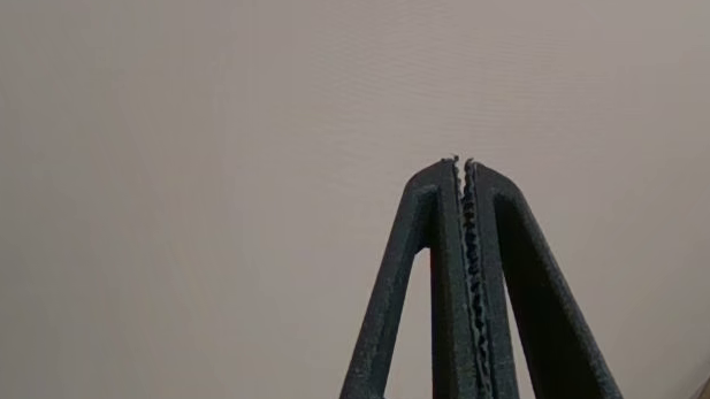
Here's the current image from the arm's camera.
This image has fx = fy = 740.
farther object (the point at (x=167, y=255) | the point at (x=692, y=40)):
The point at (x=167, y=255)
depth reading for the point at (x=654, y=230):
600 millimetres
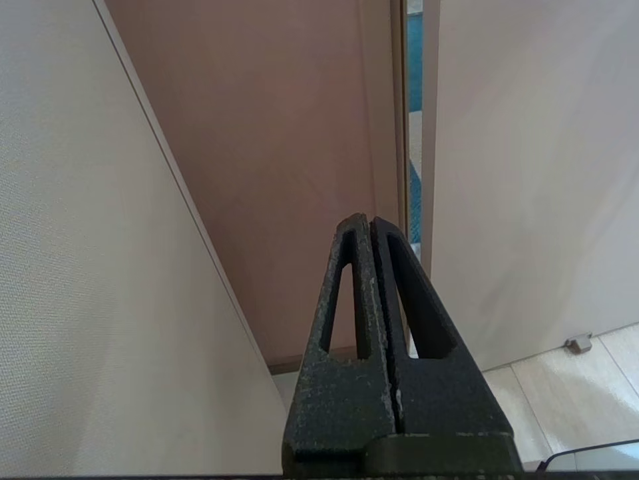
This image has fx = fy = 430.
farther object (the point at (x=206, y=39) | the point at (x=506, y=358)):
The point at (x=506, y=358)
depth reading for the point at (x=86, y=30):
365 millimetres
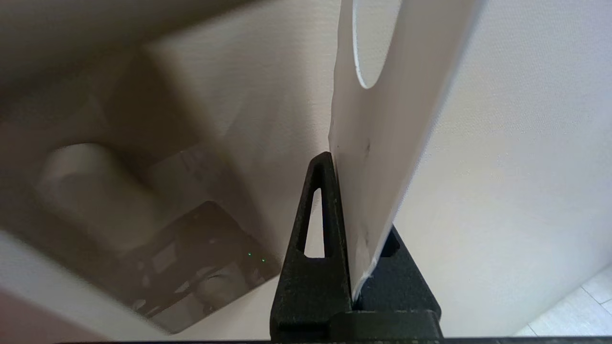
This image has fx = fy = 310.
farther object (the point at (x=577, y=23) | the point at (x=131, y=130)):
The point at (x=577, y=23)
depth reading for the point at (x=223, y=114):
181 millimetres
